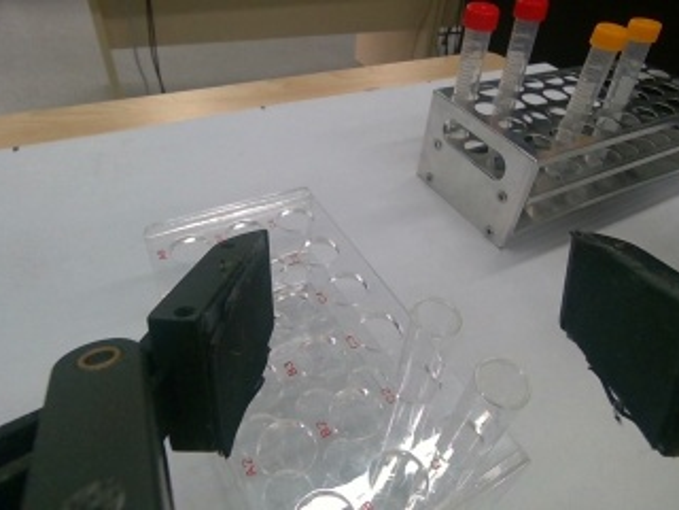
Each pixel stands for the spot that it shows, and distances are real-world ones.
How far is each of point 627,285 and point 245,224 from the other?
0.164 meters

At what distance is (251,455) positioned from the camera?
0.451 feet

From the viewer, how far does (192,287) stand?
0.253 ft

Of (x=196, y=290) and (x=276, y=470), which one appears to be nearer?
(x=196, y=290)

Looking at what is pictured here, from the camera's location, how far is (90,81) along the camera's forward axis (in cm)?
200.1

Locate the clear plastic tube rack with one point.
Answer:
(272,287)

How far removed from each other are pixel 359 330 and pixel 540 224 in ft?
0.649

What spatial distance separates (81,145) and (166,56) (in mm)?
2135

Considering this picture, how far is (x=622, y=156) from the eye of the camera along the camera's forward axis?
324mm

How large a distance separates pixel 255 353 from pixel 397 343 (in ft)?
0.303

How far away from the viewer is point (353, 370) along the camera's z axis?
162 mm

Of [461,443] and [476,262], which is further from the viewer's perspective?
[476,262]

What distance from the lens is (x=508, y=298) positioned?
28.3 centimetres

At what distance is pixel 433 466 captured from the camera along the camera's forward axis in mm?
137

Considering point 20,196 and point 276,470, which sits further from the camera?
point 20,196

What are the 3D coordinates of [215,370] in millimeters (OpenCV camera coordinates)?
(-19, 17, 71)

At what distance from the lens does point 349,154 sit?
0.395 metres

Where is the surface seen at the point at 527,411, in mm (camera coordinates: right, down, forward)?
(96, 79, 227)
